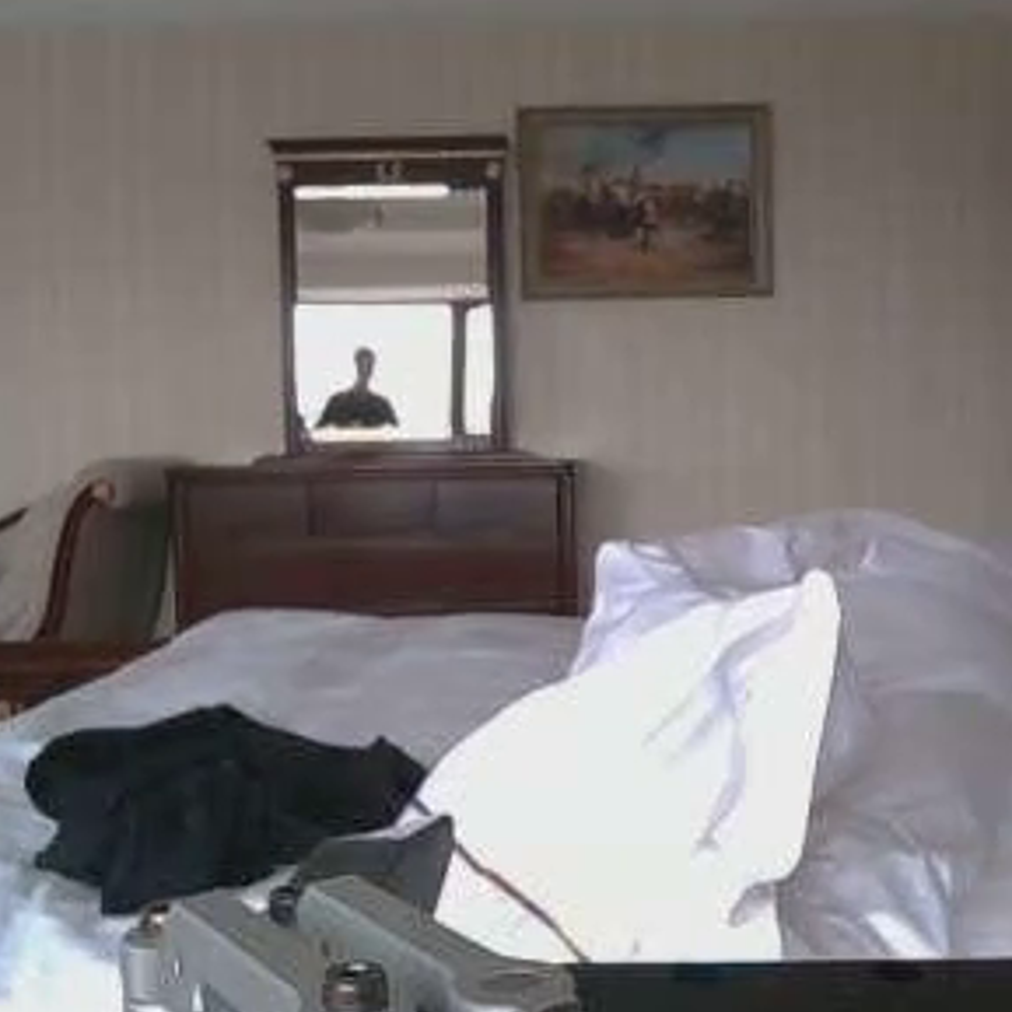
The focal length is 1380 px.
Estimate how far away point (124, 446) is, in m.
4.37
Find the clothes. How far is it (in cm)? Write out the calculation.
Location: (204, 796)
Edges: (59, 831), (417, 763)
Size in the image = √((417 - 59)² + (831 - 763)²) = 364 px
Physical size ≈ 29.5 cm
Distance from the camera = focal length × physical size / size in the image = 1380 × 29.5 / 364 = 111.8 cm
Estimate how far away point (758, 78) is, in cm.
439.0
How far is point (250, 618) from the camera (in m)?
2.38
